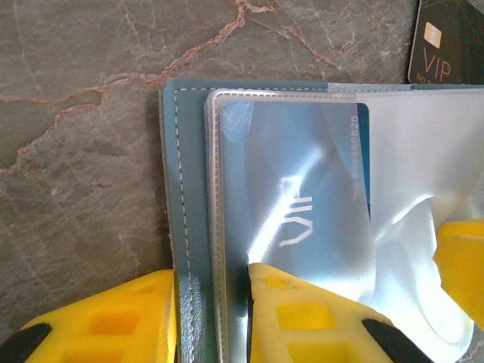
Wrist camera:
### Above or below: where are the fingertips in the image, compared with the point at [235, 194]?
In the image, the fingertips are below the point at [235, 194].

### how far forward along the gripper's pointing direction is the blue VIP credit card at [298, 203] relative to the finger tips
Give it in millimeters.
16 millimeters.

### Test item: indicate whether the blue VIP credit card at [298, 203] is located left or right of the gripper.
Right, I think.

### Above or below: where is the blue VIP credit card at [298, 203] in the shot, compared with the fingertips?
In the shot, the blue VIP credit card at [298, 203] is above the fingertips.

